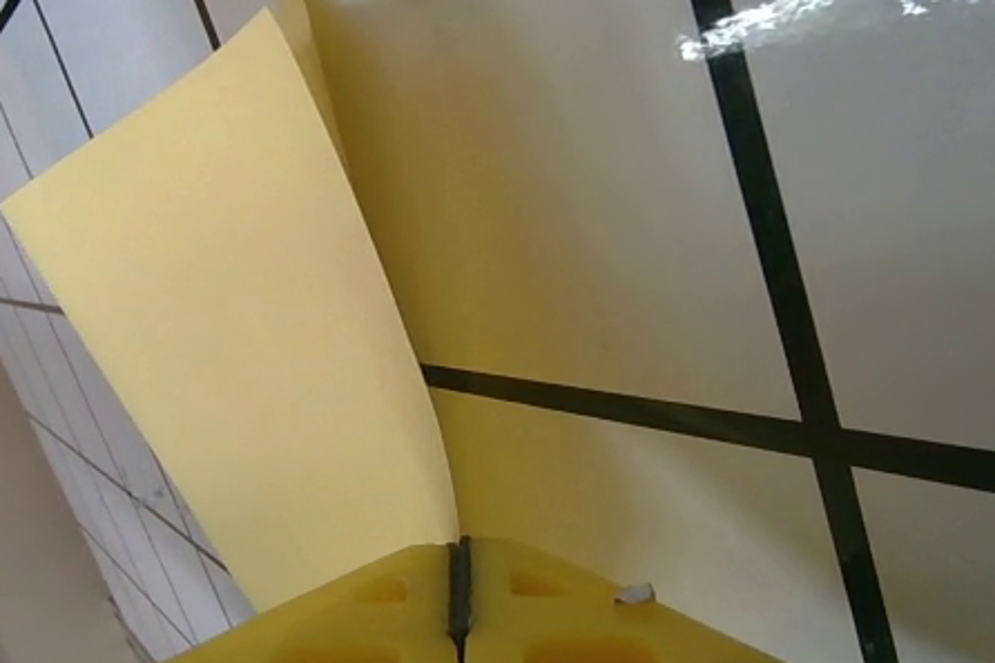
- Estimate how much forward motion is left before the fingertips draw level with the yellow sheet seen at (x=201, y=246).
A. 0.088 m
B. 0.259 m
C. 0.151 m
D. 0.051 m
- D
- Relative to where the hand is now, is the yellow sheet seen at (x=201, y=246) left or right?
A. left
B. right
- A
